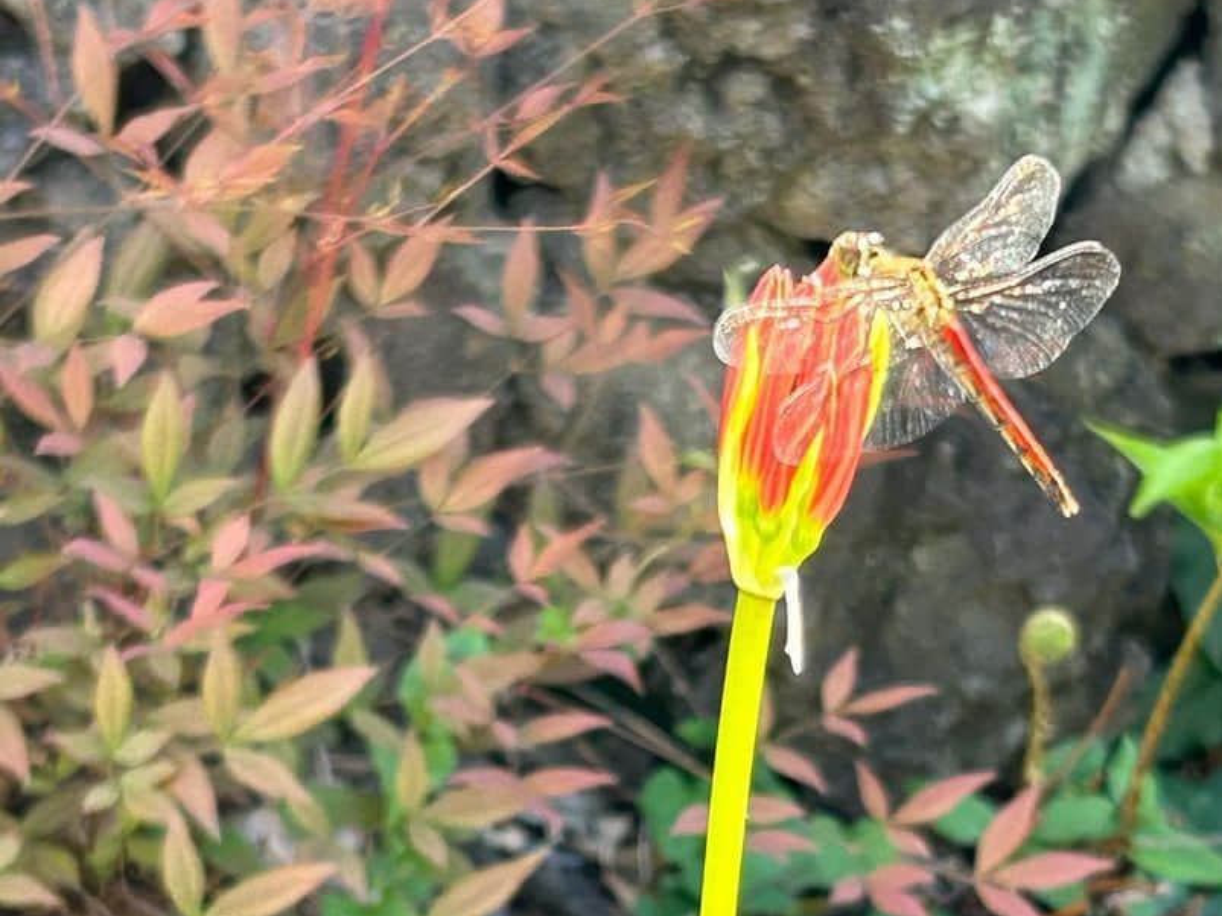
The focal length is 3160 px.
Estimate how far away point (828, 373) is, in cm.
40.2
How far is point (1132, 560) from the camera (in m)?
0.765
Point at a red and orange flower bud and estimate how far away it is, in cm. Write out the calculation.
Location: (793, 420)
Endpoints: (757, 594), (831, 260)
Apparent size = √((831 - 757)² + (594 - 260)²) = 342 px
Physical size ≈ 4.4 cm
Distance from the camera = focal length · physical size / apparent size = 3160 · 4.4 / 342 = 40.7 cm
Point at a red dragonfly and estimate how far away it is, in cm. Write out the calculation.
Location: (956, 318)
Endpoints: (722, 359), (1116, 265)
Apparent size = √((1116 - 722)² + (359 - 265)²) = 405 px
Physical size ≈ 6.6 cm
Distance from the camera = focal length · physical size / apparent size = 3160 · 6.6 / 405 = 51.5 cm
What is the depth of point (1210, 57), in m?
0.727
